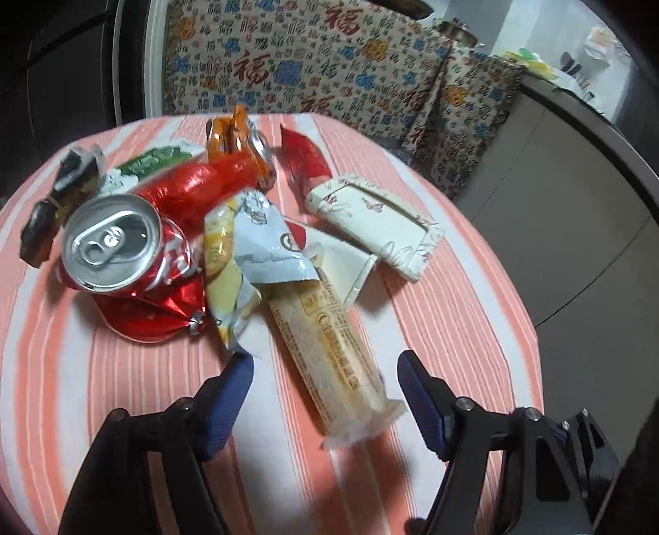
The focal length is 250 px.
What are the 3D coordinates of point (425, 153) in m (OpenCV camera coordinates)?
(0.384, -0.507, 0.832)

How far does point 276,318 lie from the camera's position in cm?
12.3

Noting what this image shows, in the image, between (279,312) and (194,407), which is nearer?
(194,407)

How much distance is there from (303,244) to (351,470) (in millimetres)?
122

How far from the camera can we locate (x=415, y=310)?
0.16m

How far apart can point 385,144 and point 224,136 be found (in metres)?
0.90

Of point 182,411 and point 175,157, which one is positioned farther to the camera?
point 175,157

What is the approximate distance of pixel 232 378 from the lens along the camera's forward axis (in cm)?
8.9

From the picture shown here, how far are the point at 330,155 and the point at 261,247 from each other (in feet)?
0.64

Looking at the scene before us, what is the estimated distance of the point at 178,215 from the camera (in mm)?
122

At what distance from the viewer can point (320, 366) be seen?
0.337ft

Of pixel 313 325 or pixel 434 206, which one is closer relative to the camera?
pixel 313 325

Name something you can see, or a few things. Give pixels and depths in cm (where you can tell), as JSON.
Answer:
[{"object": "grey cabinet", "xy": [556, 229]}, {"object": "white tissue pack", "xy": [374, 222], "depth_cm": 13.9}, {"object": "orange wrapper", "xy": [227, 136], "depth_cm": 16.9}, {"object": "yellow-white wrapper", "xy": [231, 265], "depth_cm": 9.9}, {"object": "patterned cloth", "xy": [330, 69], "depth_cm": 58.7}, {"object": "red plastic wrapper", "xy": [197, 185], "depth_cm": 12.6}]

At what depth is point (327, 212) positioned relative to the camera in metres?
0.14

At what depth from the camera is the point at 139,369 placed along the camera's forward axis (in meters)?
0.10

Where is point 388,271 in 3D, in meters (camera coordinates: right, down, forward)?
(0.045, -0.010, 0.179)

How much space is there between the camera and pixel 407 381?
100mm

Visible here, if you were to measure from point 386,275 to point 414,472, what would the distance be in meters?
0.13
